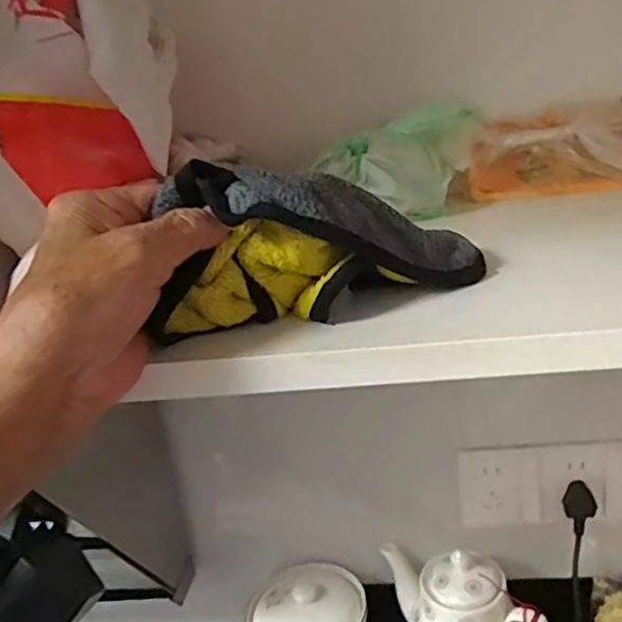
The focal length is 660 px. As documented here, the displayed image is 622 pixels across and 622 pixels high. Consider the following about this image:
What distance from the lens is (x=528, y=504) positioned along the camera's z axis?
26.26 inches

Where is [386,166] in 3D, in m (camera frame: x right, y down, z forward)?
(0.054, -0.104, 0.467)

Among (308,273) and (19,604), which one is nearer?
(19,604)

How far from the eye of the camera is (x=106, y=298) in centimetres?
25.3

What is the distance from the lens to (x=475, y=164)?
52.8cm

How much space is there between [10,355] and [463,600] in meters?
0.519

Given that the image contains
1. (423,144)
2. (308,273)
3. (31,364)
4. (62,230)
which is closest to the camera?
(31,364)

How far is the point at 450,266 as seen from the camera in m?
0.332

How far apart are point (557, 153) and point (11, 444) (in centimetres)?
44.1

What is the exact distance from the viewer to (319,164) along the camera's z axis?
0.488m

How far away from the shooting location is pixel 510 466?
2.171 feet

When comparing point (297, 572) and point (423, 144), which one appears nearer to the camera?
point (423, 144)

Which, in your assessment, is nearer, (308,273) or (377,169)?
(308,273)

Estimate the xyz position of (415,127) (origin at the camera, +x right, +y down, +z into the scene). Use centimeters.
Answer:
(7.9, -13.9, 49.1)

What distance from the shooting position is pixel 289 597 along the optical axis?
2.207ft

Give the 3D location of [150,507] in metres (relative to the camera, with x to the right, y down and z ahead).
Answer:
(-0.171, 0.210, 0.719)

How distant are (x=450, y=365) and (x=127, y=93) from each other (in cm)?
24.8

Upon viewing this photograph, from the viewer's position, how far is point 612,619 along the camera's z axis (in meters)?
0.644

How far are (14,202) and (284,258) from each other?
7.64 inches

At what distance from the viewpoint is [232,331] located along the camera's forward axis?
30.9cm

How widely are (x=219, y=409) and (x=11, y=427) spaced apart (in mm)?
516

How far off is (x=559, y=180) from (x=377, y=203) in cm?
25.2

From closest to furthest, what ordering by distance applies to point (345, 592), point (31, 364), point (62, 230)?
point (31, 364)
point (62, 230)
point (345, 592)
